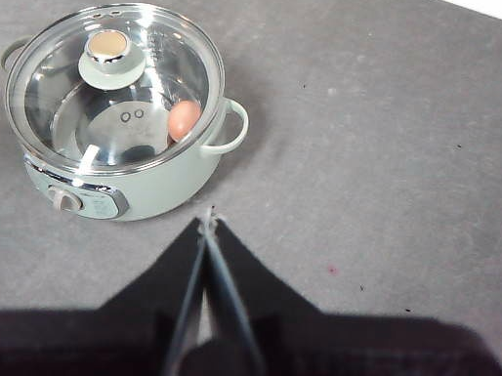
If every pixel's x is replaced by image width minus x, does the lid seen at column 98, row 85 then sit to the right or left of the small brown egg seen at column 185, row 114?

right

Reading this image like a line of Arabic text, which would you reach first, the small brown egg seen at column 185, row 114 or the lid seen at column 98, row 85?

the small brown egg

